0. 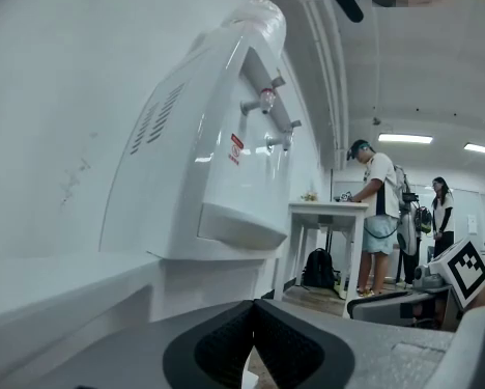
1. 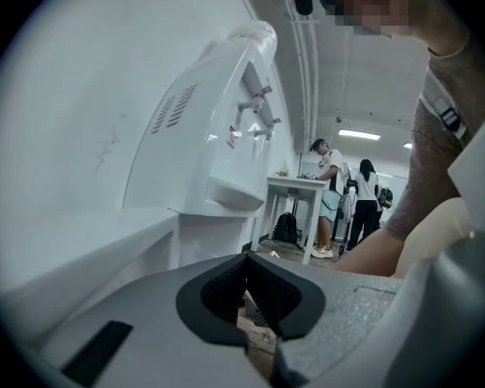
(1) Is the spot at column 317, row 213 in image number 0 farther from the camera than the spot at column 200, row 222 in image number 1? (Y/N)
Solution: Y
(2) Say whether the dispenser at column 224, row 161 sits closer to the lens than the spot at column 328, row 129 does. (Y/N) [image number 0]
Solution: Y
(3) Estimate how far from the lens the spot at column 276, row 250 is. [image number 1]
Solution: Around 1334 mm
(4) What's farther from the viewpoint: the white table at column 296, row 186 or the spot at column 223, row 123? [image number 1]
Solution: The white table at column 296, row 186
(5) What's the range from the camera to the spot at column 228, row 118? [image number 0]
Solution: Around 239 mm
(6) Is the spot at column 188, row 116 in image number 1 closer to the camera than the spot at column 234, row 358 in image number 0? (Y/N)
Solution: N
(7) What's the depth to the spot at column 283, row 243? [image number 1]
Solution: Around 1783 mm
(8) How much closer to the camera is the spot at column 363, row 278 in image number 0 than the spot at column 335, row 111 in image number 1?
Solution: 1607 mm
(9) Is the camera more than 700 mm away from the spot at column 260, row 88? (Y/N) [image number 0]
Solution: N
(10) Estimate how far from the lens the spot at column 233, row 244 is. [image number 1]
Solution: Around 366 mm
